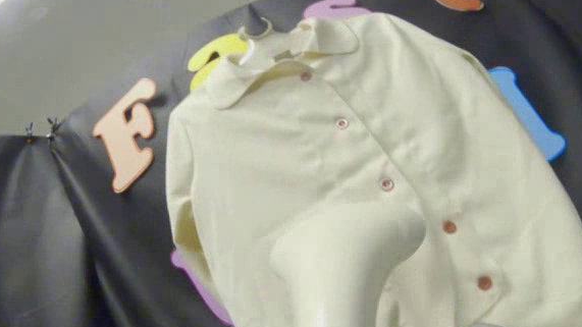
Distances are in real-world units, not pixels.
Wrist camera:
The direct distance between the spot at (427, 309) and the spot at (154, 249) works out to 69.8cm.
Of the spot at (427, 309) and the spot at (205, 145), the shallower in depth is the spot at (427, 309).
Measured from the camera, the farther of the spot at (428, 185) and the spot at (199, 184) is the spot at (199, 184).
Relative to the camera, the spot at (117, 276) sits at a depth of 74.9cm.
Measured from the camera, the spot at (154, 249) is 76.6cm away.
The vector from the spot at (428, 185) to the spot at (117, 276) has a length of 79.1cm.
The spot at (253, 189) has a depth from the camera of 37.5cm.
